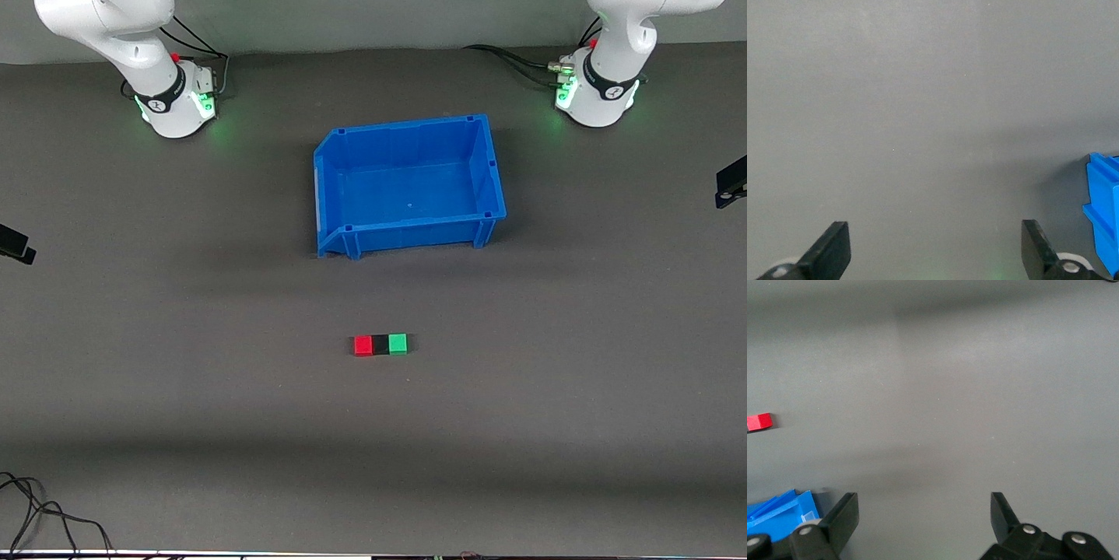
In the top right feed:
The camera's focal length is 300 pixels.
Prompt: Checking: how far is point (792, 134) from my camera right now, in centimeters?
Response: About 62.8cm from the camera.

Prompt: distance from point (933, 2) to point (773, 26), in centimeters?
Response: Roughly 30.6cm in a straight line.

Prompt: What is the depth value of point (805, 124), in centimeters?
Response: 62.0cm or so.

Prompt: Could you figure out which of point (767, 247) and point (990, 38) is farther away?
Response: I'd go with point (767, 247).

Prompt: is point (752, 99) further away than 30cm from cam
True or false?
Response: True

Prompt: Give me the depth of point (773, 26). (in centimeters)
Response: Around 56.9cm.

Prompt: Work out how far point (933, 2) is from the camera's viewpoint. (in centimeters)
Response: About 53.3cm from the camera.

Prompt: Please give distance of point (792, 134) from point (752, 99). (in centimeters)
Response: It's about 10.1cm.

